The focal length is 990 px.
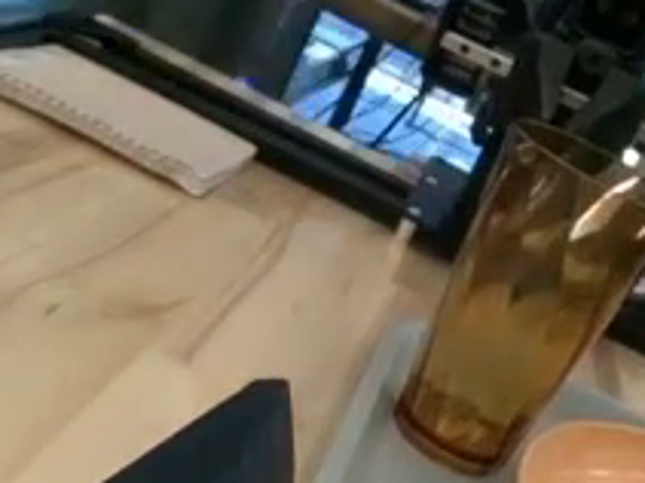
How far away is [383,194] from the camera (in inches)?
30.62

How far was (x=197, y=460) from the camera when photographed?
0.083m

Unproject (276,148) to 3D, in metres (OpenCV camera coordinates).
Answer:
(-0.034, -0.072, 0.776)

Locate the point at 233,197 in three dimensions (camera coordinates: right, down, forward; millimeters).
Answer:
(-58, -30, 676)

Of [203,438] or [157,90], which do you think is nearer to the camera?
[203,438]

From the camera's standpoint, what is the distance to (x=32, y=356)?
41.9 cm

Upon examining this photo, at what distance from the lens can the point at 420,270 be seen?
2.319 ft

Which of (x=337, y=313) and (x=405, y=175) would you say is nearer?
(x=337, y=313)

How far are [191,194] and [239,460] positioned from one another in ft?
1.880

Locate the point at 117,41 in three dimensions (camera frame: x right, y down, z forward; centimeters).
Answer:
(-16.5, -16.3, 82.1)

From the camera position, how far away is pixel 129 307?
19.18 inches

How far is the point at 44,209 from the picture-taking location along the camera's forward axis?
544 mm

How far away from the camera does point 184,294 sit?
0.525 metres

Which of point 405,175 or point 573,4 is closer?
point 573,4

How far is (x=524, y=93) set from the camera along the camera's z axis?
1.830ft

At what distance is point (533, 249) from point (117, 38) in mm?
495

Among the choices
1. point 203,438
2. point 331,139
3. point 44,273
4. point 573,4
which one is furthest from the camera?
point 331,139

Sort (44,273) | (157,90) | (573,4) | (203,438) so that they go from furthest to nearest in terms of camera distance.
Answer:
(157,90)
(573,4)
(44,273)
(203,438)

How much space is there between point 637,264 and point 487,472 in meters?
0.125

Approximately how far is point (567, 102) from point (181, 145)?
0.908 ft

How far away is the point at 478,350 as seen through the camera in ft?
1.505

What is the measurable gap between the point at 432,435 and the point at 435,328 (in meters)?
0.051

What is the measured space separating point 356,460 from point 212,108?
1.351 feet
